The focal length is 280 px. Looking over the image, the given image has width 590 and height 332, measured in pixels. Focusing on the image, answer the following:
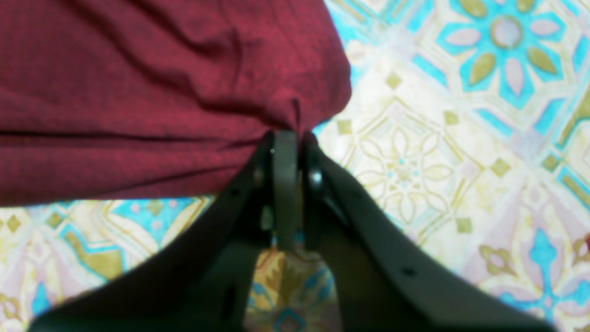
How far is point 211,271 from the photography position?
5.8cm

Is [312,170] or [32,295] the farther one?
[32,295]

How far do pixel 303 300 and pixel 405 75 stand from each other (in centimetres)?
12.2

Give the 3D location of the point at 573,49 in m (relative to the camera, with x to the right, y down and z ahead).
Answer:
(0.139, -0.059, 0.137)

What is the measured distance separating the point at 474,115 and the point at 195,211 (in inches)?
5.64

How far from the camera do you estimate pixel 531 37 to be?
13.8 centimetres

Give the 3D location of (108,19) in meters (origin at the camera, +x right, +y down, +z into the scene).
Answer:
(-0.087, -0.069, 0.129)

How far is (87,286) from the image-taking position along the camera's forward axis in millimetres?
136

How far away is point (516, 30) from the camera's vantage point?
0.456 ft

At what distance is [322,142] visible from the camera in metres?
0.139

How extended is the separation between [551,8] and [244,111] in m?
0.163

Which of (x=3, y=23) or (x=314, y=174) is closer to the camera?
(x=314, y=174)

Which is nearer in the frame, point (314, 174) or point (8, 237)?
point (314, 174)

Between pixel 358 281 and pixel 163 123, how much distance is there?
10.6 centimetres

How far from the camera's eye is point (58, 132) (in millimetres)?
128

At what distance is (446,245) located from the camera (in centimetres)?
13.3

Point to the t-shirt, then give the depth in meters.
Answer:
[146,88], 0.130 meters

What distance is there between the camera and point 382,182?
136 mm
